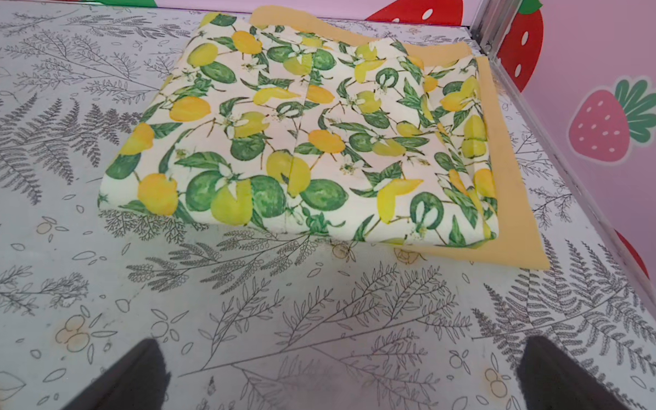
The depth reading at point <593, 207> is 34.9 cm.
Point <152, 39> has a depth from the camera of 34.2 cm.
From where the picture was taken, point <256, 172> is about 20.4 cm away.
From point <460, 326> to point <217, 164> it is 16.7 cm.
